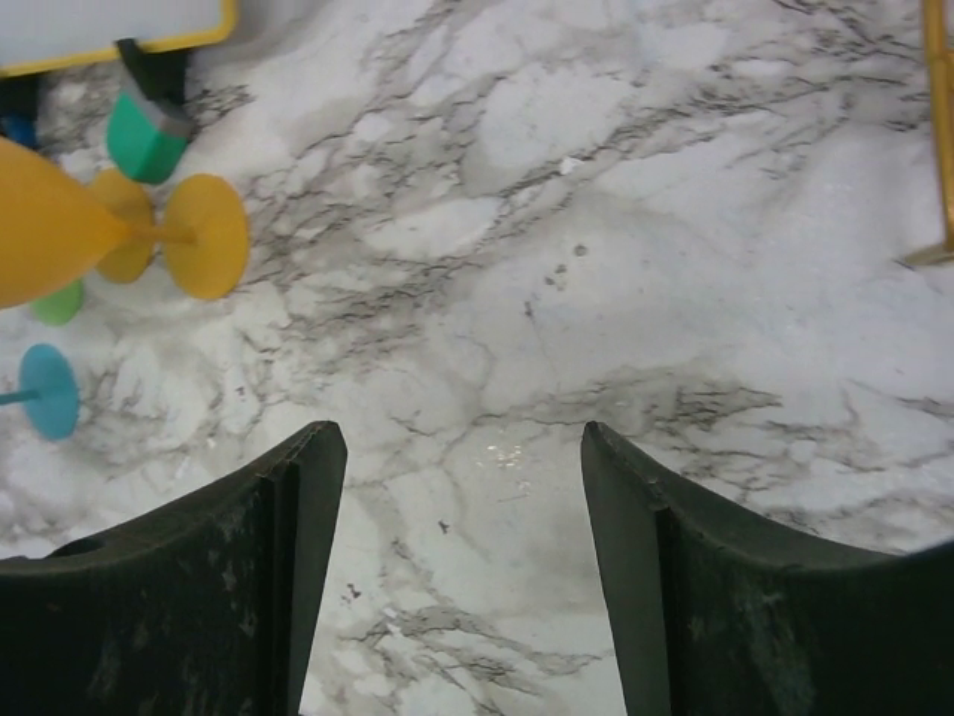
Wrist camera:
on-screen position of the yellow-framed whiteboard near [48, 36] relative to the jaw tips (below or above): above
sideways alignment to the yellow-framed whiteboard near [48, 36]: left by 24.1 cm
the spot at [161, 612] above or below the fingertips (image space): below
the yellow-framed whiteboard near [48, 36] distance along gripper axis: 27.6 cm
